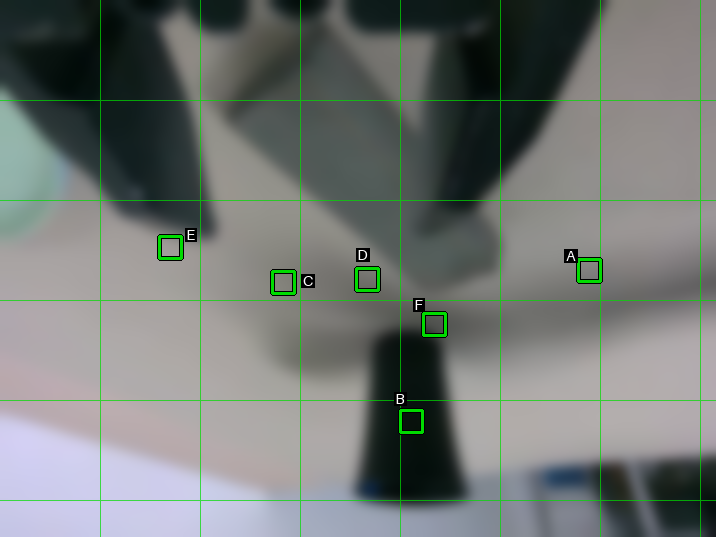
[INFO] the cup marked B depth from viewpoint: 0.28 metres
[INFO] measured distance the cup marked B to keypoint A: 0.15 metres
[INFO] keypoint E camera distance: 0.27 metres
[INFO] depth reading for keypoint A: 0.28 metres
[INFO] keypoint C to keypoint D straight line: 0.06 metres
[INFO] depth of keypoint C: 0.30 metres
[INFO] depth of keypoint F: 0.33 metres
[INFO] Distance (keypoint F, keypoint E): 0.19 metres
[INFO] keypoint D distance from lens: 0.29 metres
